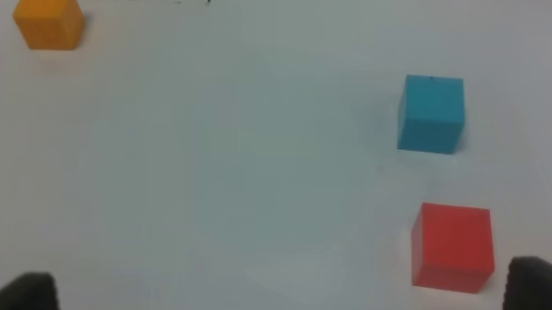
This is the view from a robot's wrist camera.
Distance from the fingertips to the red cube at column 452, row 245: 9.7 in.
